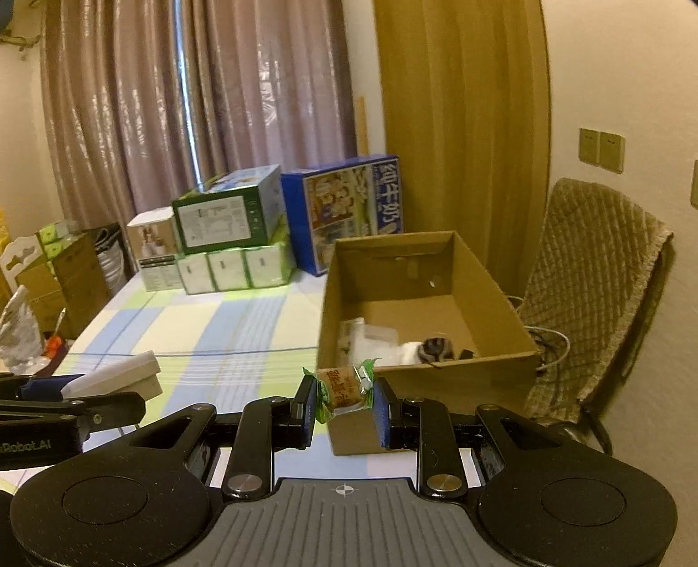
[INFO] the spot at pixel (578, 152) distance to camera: 713 millimetres
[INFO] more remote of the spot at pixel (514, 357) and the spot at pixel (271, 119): The spot at pixel (271, 119)
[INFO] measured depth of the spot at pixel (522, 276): 1031 millimetres
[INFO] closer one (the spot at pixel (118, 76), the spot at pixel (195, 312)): The spot at pixel (195, 312)
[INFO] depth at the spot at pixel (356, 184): 737 millimetres
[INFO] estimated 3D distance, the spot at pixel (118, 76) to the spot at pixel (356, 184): 1593 millimetres
